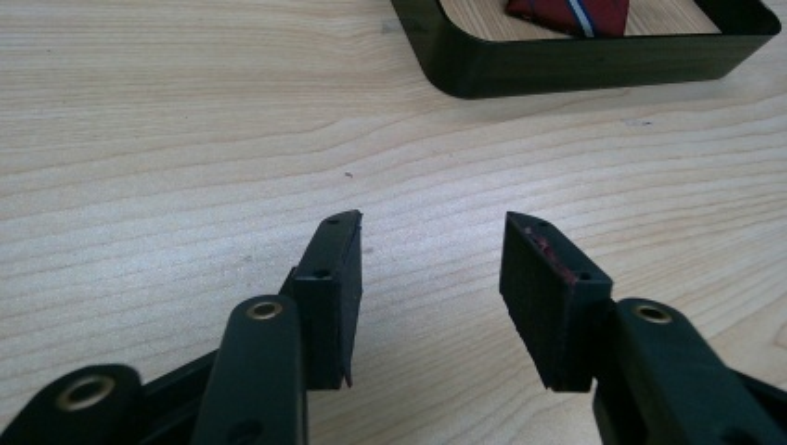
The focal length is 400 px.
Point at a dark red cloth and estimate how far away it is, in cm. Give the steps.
Location: (578, 17)
Endpoints: (526, 18), (626, 18)
Apparent size = 626 - 526 = 100 px
Real size: about 5.0 cm
Depth = focal length * real size / apparent size = 400 * 5.0 / 100 = 20.0 cm
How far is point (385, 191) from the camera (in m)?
0.148
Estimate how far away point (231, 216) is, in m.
0.131
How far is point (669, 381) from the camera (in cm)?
5.2
